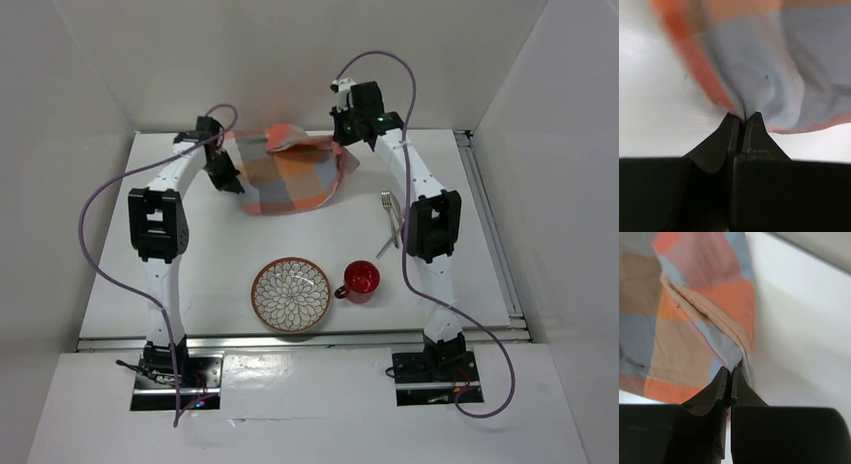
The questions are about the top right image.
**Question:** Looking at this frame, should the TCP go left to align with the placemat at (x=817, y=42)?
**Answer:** no

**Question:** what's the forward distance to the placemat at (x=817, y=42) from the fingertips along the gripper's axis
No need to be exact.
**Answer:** 7 centimeters

